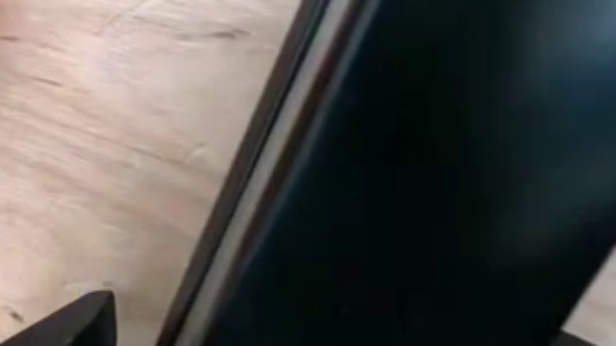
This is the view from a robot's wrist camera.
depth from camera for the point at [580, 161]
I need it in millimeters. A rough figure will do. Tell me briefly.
Close to 55 mm.
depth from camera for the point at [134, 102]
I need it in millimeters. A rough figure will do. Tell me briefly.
Close to 102 mm.
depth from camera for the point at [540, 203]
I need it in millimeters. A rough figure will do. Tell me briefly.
Close to 55 mm.
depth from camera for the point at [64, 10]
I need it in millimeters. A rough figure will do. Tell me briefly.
Close to 100 mm.
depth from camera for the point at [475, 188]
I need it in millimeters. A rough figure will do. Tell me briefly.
Close to 55 mm.
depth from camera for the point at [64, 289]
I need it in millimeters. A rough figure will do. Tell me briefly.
Close to 106 mm.
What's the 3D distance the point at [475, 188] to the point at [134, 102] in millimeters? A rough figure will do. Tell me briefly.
That's roughly 65 mm.
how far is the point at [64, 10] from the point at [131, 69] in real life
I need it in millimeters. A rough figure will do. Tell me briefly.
Roughly 15 mm.
